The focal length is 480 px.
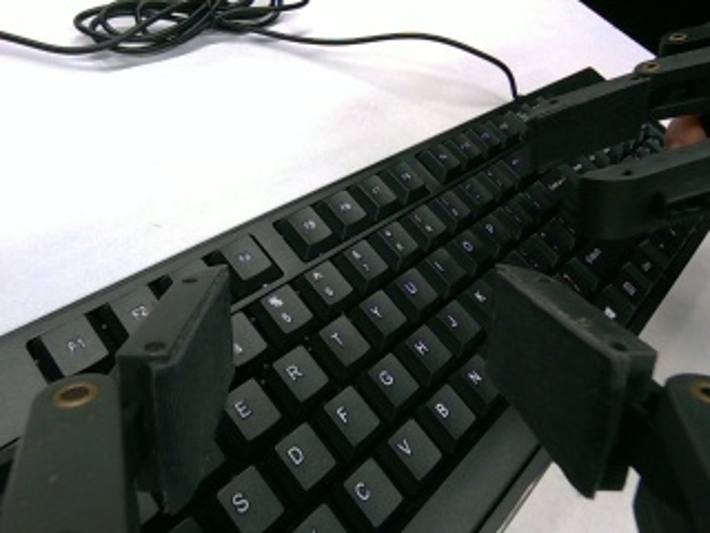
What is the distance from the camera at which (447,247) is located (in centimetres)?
19.7

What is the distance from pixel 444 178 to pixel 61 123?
0.17 m

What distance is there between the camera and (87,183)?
178 mm

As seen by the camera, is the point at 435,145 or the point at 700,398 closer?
the point at 700,398

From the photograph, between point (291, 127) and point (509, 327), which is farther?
point (291, 127)

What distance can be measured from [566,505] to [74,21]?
0.935 ft

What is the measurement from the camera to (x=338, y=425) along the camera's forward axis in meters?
0.14

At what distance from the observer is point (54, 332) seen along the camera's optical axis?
0.12 m

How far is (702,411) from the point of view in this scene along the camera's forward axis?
0.06 meters

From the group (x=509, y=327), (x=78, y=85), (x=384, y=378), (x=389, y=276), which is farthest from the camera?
(x=78, y=85)

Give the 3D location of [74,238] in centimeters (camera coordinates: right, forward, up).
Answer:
(-9.9, 16.3, 1.0)

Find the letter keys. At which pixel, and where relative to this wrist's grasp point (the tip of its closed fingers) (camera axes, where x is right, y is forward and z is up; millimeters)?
(362, 334), offset (1, 49, -15)

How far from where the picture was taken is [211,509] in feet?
0.38

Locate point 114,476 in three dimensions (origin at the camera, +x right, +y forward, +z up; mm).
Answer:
(-26, 51, -23)

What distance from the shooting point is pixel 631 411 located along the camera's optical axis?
0.07 m

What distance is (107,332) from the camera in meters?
0.13

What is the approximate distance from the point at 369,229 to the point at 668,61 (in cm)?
12.7

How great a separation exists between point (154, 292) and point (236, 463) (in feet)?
0.18
